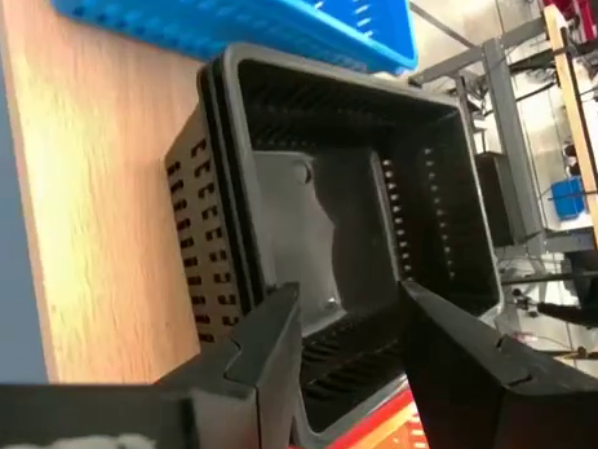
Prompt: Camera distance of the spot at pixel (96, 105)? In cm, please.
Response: Approx. 15 cm

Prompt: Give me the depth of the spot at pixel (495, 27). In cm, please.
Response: Approx. 447 cm

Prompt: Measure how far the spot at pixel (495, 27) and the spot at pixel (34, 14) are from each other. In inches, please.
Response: Approx. 208 in

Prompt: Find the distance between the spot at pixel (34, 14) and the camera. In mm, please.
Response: Approx. 143 mm

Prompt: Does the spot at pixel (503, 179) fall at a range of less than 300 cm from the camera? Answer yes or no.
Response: Yes

